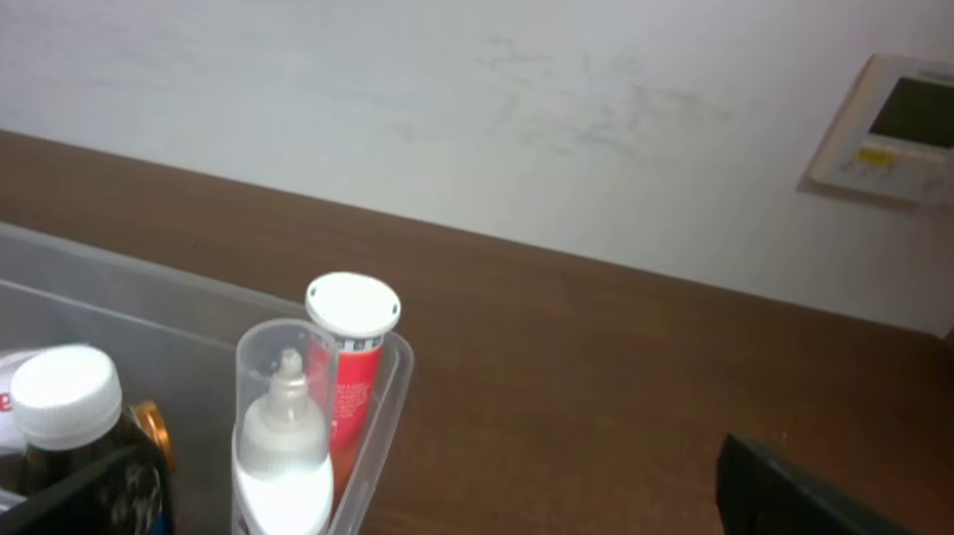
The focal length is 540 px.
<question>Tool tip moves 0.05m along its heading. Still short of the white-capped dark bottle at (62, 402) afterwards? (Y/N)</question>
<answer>Y</answer>
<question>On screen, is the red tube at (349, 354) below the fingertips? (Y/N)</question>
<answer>N</answer>
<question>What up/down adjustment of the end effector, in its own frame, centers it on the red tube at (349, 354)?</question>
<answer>down 3.3cm</answer>
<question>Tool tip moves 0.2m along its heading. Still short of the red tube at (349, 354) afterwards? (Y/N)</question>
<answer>N</answer>
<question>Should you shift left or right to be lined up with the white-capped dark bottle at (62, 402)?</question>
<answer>left</answer>
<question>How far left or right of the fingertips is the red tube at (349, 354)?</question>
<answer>left 2.4cm</answer>
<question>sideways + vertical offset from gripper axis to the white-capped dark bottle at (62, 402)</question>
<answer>left 11.1cm; down 3.5cm</answer>
